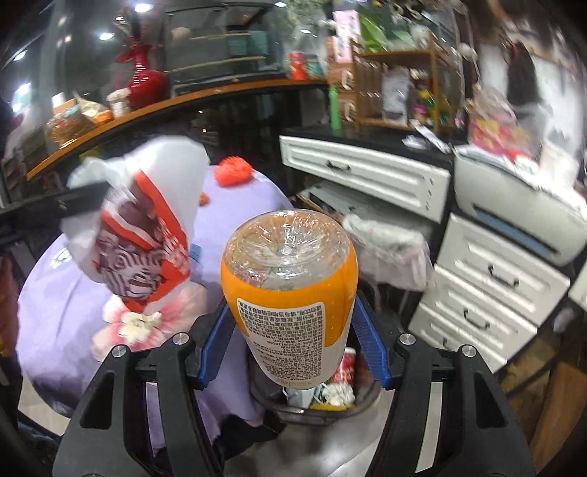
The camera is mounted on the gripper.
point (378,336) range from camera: 0.080m.
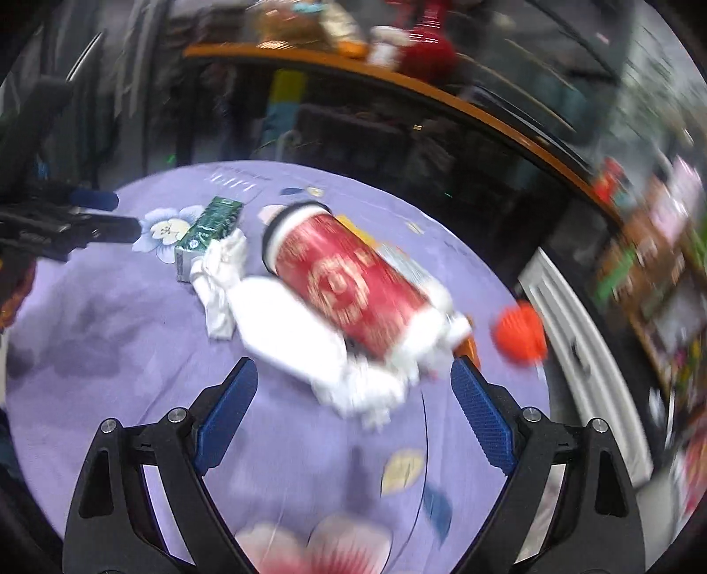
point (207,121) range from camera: 0.772m.
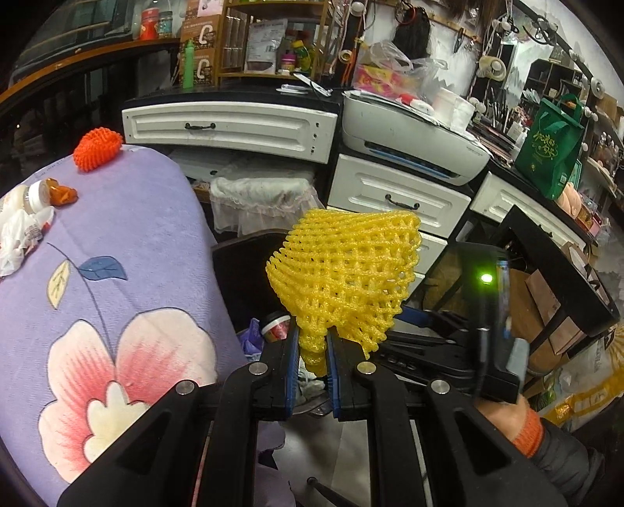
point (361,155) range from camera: 0.601m.
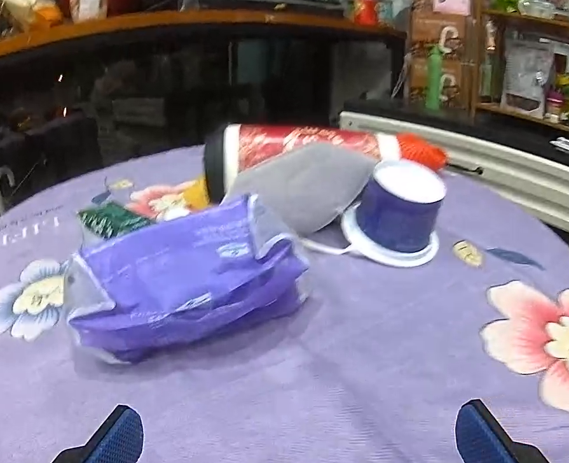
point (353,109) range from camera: 1.109m.
